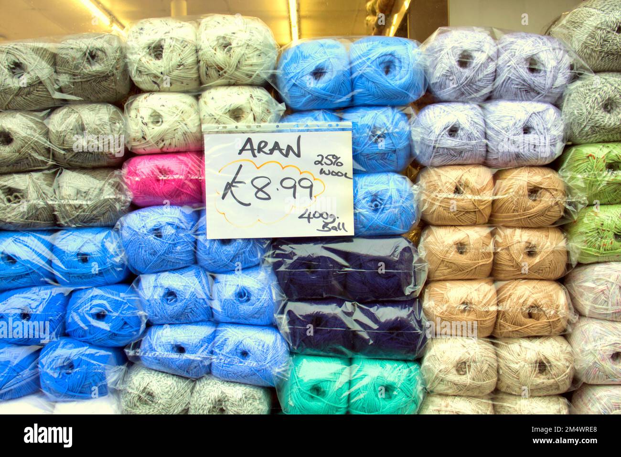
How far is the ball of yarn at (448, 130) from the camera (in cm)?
108.0
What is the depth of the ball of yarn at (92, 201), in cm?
112.4
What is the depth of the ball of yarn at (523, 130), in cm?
108.2
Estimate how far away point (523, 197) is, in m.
1.092
